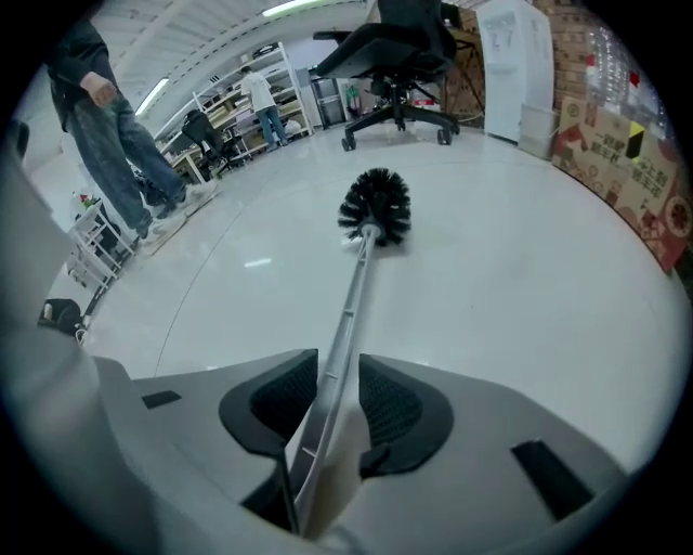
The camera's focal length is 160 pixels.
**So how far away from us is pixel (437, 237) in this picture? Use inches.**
7.2 inches

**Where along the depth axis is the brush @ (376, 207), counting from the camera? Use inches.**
6.7 inches

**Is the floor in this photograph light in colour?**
Yes, the floor is light in colour.

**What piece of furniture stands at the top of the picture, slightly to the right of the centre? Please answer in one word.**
Chair

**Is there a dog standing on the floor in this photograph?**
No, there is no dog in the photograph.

